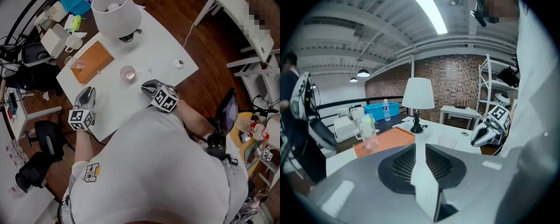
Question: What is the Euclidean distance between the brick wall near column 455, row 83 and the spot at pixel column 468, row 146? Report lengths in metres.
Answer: 1.94 meters.

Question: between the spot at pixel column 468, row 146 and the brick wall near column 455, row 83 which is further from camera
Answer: The brick wall near column 455, row 83.

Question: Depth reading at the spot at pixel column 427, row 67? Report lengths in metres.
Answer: 2.04 meters.

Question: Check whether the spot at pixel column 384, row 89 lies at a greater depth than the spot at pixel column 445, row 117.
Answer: Yep.

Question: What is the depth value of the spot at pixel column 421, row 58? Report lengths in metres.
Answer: 2.07 meters.

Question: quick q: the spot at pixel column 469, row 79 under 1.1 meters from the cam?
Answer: Nope.

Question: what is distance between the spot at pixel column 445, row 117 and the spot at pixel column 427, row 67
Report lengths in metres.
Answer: 1.83 meters.

